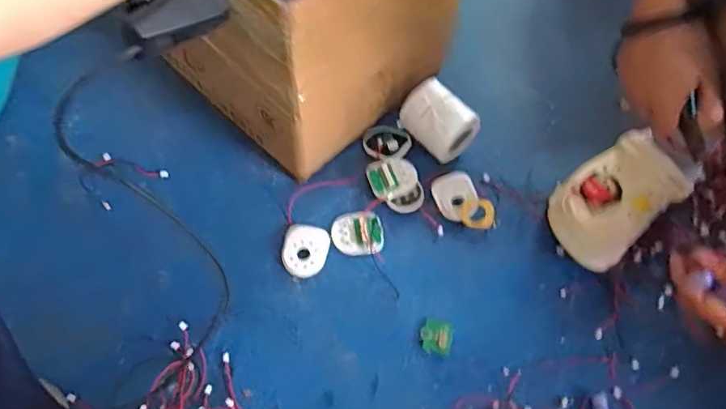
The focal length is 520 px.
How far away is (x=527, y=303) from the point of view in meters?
0.577

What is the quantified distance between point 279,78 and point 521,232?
0.334m

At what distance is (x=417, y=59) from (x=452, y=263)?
0.257m

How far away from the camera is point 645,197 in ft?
1.845

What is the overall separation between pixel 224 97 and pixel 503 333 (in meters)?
0.425

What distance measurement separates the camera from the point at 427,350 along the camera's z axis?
548 millimetres

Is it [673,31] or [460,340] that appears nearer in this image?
[673,31]

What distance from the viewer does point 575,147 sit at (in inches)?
28.29

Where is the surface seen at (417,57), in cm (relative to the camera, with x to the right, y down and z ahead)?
(6.7, -18.2, 64.1)

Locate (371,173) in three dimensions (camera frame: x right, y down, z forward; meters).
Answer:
(0.010, -0.037, 0.621)

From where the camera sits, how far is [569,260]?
1.981 ft

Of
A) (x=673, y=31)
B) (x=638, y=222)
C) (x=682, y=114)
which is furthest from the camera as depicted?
(x=638, y=222)

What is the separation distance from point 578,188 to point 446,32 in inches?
9.77

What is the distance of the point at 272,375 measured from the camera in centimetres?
53.3

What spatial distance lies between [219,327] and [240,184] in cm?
17.5

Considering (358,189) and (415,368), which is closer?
(415,368)

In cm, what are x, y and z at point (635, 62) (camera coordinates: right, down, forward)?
(26.0, -13.5, 49.0)

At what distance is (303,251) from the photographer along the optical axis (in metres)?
0.583

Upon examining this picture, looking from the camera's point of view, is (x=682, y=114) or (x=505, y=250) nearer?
(x=682, y=114)

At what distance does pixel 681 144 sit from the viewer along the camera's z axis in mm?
539

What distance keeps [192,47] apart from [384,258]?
0.340 metres

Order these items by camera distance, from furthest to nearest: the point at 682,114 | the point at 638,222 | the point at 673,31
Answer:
the point at 638,222 > the point at 682,114 > the point at 673,31

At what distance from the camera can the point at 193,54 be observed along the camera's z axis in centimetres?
62.7
